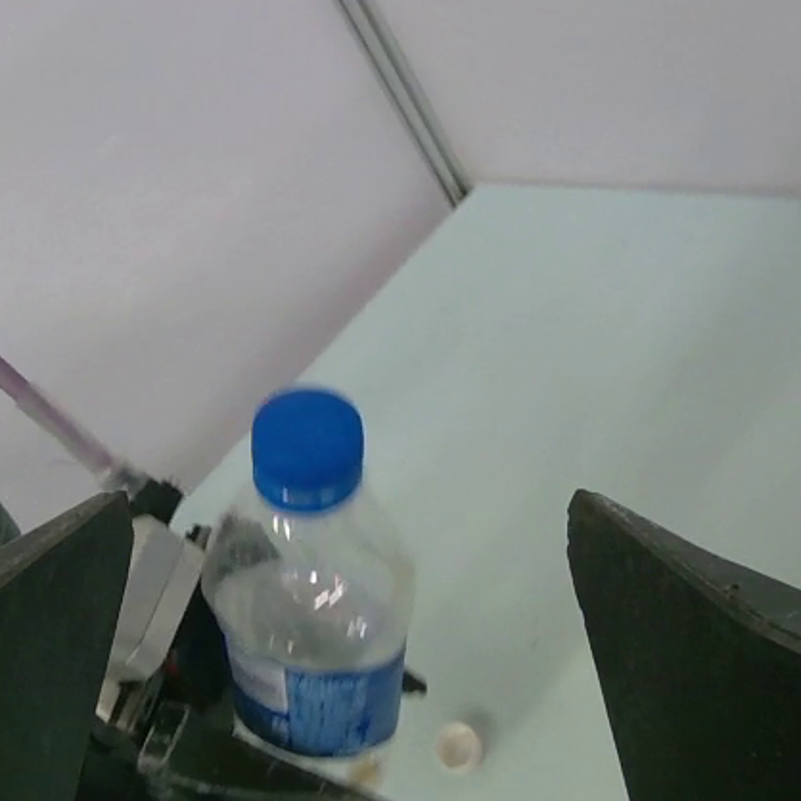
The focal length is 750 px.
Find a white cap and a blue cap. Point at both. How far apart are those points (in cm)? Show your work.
White cap: pixel (457, 744), depth ≈ 49.7 cm
Blue cap: pixel (309, 443), depth ≈ 20.0 cm
Offset across the image ≈ 22.3 cm
Depth offset = 49.7 - 20.0 = 29.7 cm
Straight-line distance = √(offset across the image² + depth offset²) = √(22.3² + 29.7²) = 37.1 cm
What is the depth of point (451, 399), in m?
0.73
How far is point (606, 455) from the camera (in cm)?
59.1
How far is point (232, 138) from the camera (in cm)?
84.3
